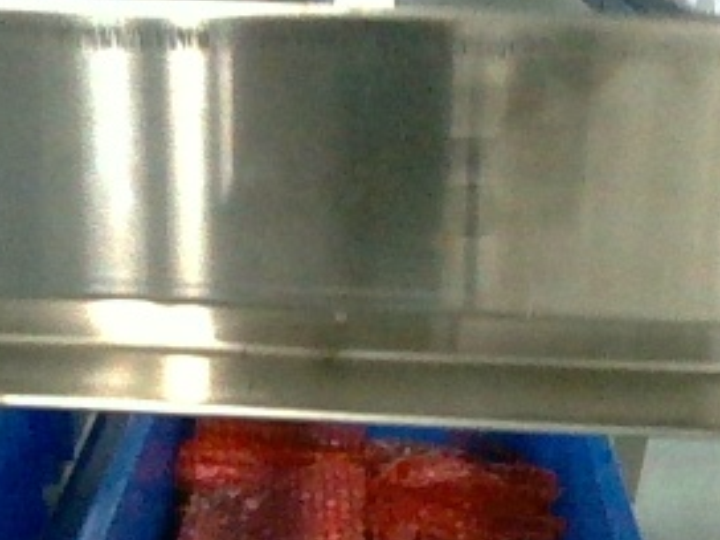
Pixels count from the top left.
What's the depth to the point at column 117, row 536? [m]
The camera is 0.681m from the point at column 117, row 536.

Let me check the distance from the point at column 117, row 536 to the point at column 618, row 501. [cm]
~32.8cm

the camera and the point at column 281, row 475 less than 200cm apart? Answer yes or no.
yes

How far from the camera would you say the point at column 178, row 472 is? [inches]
32.9in or so.

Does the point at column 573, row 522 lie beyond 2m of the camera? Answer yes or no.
no

